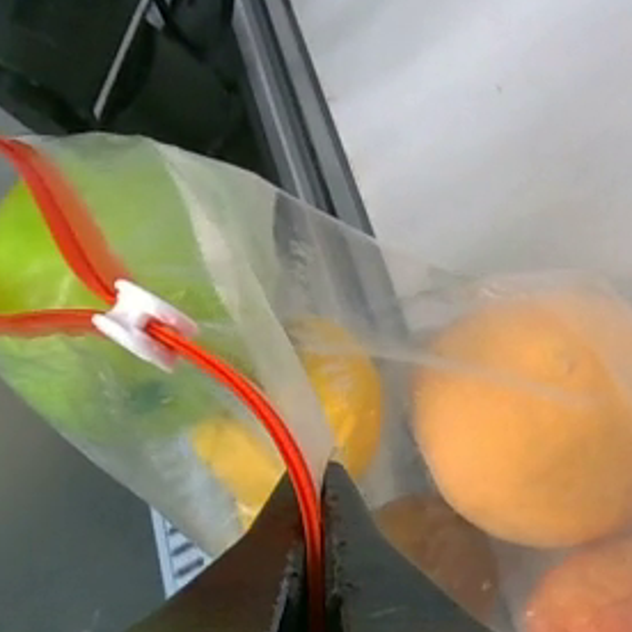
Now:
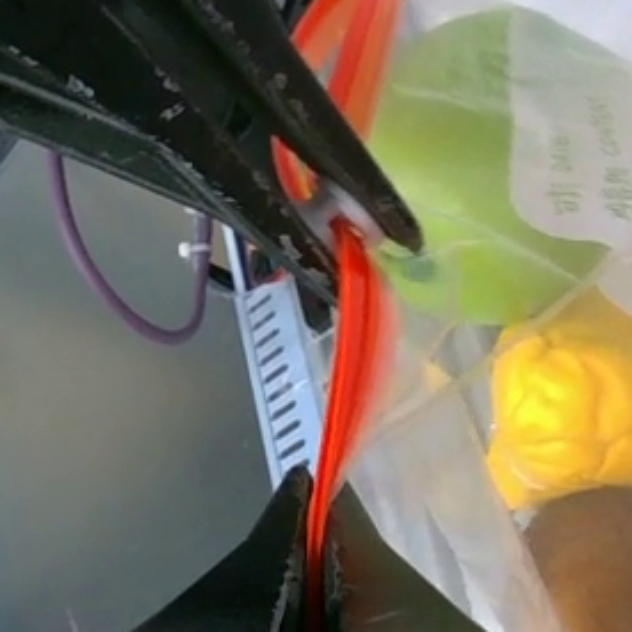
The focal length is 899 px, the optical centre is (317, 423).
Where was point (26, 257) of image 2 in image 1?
out of view
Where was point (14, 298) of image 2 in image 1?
out of view
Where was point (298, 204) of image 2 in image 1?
moved
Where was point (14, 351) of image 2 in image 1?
out of view
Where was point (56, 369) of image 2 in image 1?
out of view
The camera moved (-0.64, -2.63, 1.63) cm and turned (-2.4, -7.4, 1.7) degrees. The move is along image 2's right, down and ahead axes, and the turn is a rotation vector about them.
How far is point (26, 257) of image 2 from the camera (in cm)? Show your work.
Same point in image 1: out of view, so can't triangulate
Depth by eye ≈ 65.4 cm
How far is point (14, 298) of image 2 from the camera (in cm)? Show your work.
Same point in image 1: out of view, so can't triangulate
Depth by eye ≈ 65.5 cm
